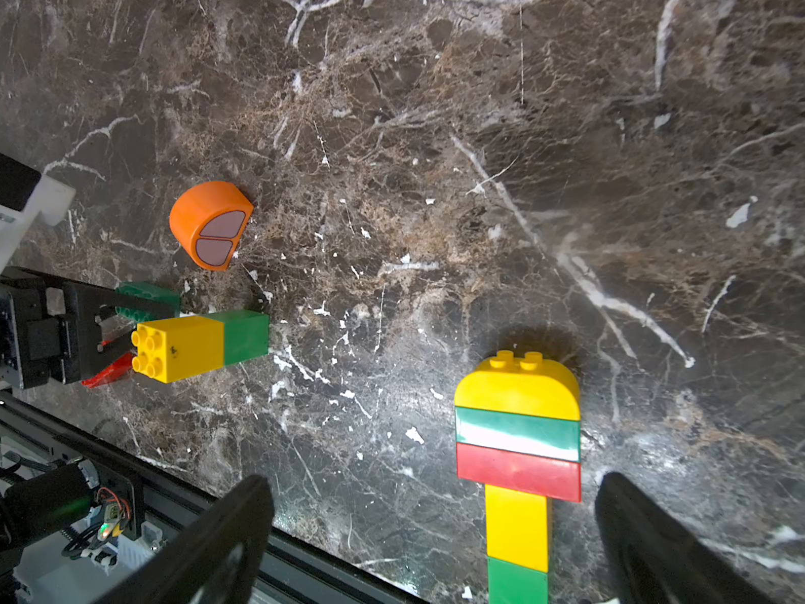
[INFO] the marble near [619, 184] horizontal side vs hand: right
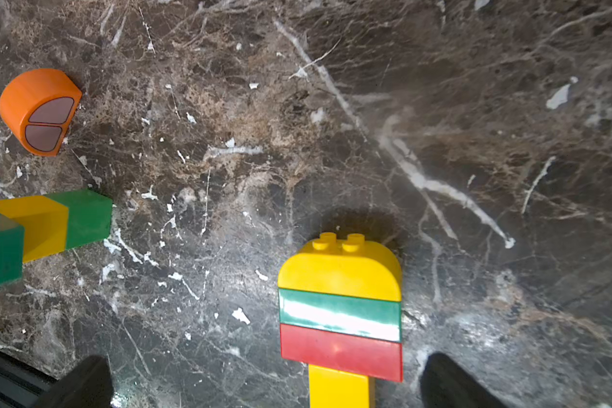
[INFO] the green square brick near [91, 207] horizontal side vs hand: left
